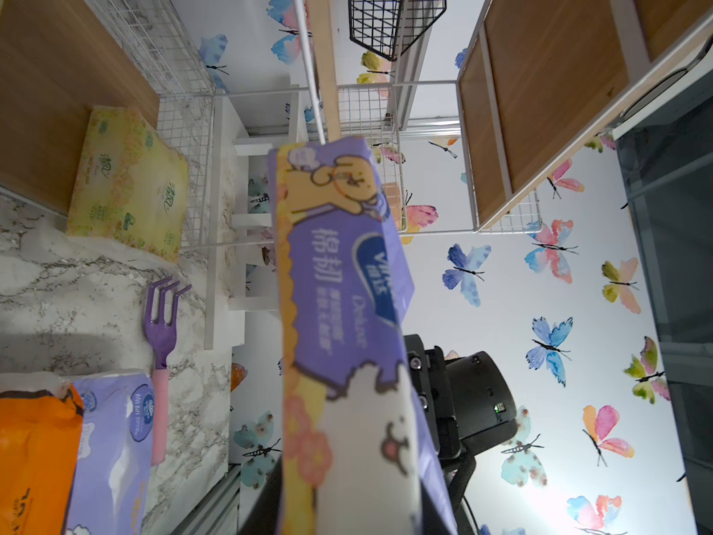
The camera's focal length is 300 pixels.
From the viewpoint of this photo, pixel column 497, row 186 is 31.7 cm away.
The Euclidean distance from pixel column 464, row 263 to the lavender tissue pack at column 341, row 278 measures 71.5 cm.
Looking through the camera, the lavender tissue pack at column 341, row 278 is about 6.7 cm away.
The distance from pixel column 600, row 489 to pixel column 81, row 82 is 104.4 cm.
Pixel column 464, row 263 is at a depth of 73.2 cm.
Pixel column 81, row 82 has a depth from the camera of 26.2 cm.
Pixel column 27, row 131 lies at roughly 21.5 cm from the camera.
The 3D distance between pixel column 35, row 56 and pixel column 497, row 186 comes to 41.0 cm.
